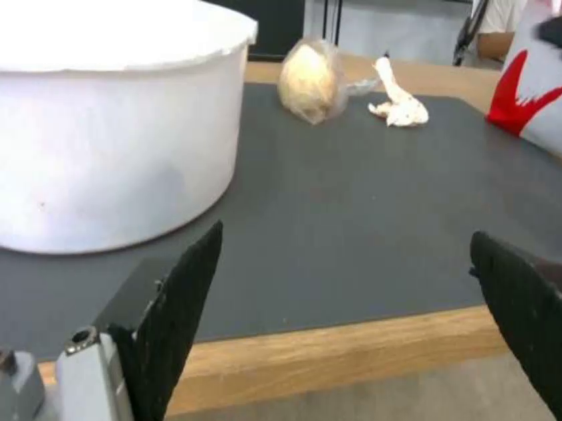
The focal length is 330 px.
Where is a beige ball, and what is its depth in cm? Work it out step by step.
Position in the image: (308, 79)
Opposite edges: (278, 79), (339, 84)
Apparent span = √((339 − 278)² + (84 − 79)²) = 61 px
Physical span ≈ 7.8 cm
Depth = focal length × physical span ÷ apparent span = 330 × 7.8 ÷ 61 = 42.2 cm
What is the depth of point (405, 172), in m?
0.337
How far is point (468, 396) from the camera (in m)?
1.148
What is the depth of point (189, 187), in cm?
20.3
